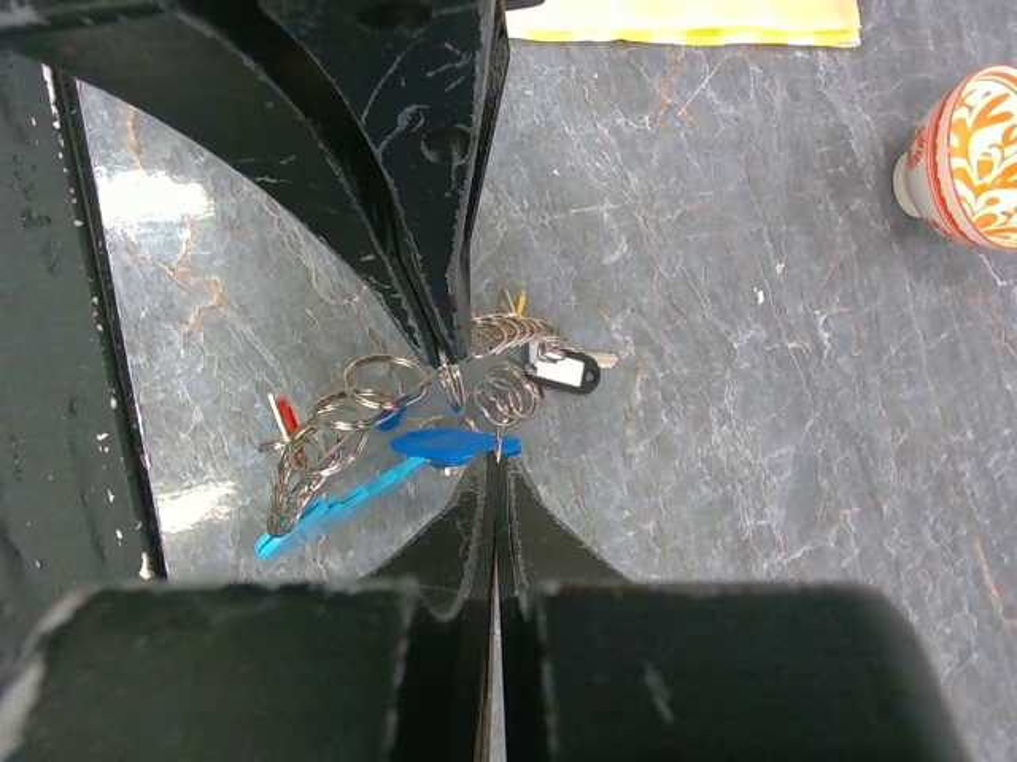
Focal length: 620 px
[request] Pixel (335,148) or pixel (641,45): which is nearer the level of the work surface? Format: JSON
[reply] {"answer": "pixel (641,45)"}
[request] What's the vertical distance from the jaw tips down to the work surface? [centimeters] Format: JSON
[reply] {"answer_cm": 16.5}
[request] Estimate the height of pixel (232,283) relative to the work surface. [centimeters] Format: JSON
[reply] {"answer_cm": 0.0}
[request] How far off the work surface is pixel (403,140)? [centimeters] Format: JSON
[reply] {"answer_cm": 21.4}
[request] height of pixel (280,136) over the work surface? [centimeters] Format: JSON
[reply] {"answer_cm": 21.1}
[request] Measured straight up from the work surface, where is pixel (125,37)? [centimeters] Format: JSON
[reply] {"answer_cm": 23.3}
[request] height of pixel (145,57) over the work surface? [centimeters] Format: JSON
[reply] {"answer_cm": 22.9}
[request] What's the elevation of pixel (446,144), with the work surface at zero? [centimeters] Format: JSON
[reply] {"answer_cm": 21.4}
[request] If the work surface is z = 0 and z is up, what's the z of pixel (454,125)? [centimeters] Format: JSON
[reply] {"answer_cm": 21.9}
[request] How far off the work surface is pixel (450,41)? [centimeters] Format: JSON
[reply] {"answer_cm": 23.8}
